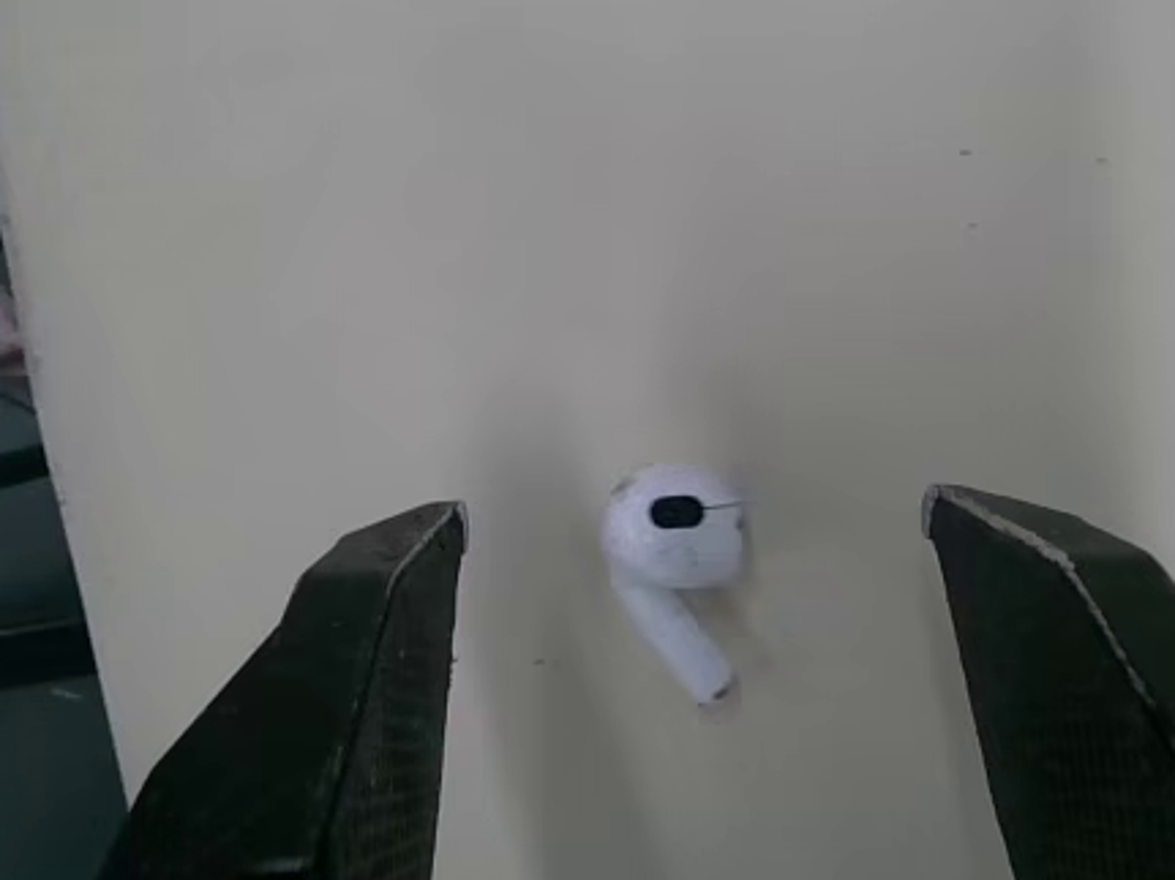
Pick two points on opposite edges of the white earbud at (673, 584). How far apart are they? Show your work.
Physical size ≈ 2.3 cm
Opposite edges: (673, 467), (673, 671)
Size in pixels = 671 − 467 = 204 px
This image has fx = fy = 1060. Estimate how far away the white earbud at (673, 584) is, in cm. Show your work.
Depth = focal length × physical size ÷ size in pixels = 1060 × 2.3 ÷ 204 = 12.0 cm
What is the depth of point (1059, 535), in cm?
8.1
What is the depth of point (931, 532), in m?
0.11
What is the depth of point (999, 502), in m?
0.10
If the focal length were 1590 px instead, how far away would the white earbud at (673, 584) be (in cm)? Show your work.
Depth = focal length × physical size ÷ size in pixels = 1590 × 2.3 ÷ 204 = 17.9 cm
